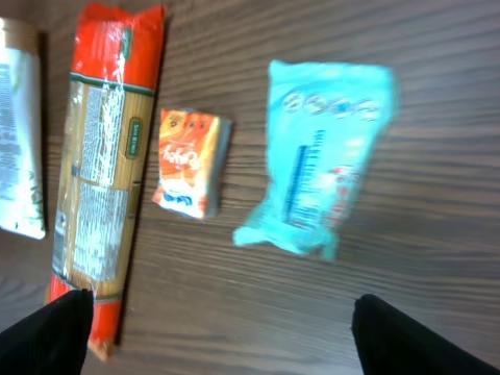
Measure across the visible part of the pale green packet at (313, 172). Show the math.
True size ~ 12.4 cm
Edges: (296, 253), (337, 63)
Size in the image = sqrt((337 - 296)**2 + (253 - 63)**2) = 194 px
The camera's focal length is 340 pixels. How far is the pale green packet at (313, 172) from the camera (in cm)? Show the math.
Distance from the camera = focal length * true size / size in the image = 340 * 12.4 / 194 = 21.7 cm
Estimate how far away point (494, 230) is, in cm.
19.2
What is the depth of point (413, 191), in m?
0.209
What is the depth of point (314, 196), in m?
0.203
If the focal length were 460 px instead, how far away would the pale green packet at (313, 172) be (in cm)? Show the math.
Distance from the camera = focal length * true size / size in the image = 460 * 12.4 / 194 = 29.4 cm
